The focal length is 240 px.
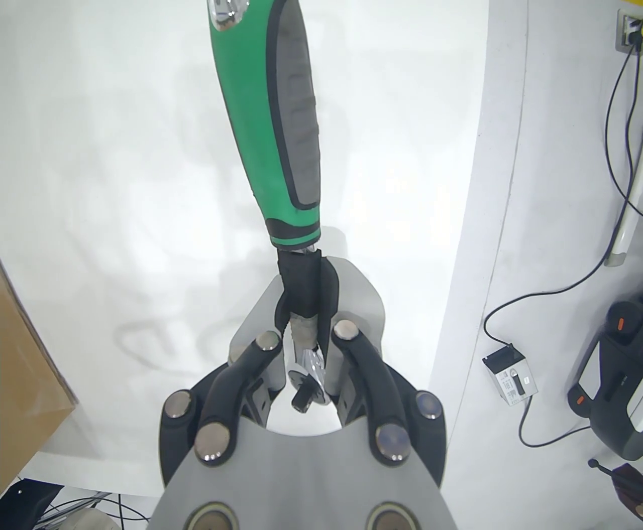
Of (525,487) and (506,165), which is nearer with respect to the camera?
(506,165)

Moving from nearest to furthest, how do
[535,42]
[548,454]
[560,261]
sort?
1. [535,42]
2. [560,261]
3. [548,454]

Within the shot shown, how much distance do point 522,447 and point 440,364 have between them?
70.4 centimetres

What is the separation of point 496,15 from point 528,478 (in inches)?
75.79

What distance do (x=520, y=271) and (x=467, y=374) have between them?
16.63 inches

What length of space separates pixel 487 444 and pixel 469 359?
0.512 m

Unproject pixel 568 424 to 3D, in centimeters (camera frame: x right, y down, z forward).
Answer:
(116.7, 73.3, 103.1)

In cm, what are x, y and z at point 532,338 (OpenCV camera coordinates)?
(79.1, 26.6, 86.0)

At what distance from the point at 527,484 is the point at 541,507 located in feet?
1.173

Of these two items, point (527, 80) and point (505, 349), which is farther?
point (505, 349)

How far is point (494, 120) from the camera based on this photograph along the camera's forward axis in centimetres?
61.6

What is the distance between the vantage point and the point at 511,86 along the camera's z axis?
1.925 feet

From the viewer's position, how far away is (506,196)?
2.267 ft

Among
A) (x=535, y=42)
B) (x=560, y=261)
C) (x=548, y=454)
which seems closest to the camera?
(x=535, y=42)

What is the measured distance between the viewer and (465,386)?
924 millimetres

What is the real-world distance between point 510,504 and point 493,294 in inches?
53.33

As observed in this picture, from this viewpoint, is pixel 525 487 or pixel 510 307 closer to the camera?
pixel 510 307

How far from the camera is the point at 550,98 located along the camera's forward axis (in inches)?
23.63

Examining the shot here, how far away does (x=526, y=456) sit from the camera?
3.553ft

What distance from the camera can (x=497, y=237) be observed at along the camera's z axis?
73.1cm

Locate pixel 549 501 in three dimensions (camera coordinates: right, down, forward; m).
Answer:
(1.337, 1.352, 1.233)

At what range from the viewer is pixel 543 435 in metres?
1.041

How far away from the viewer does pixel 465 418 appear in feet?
3.225
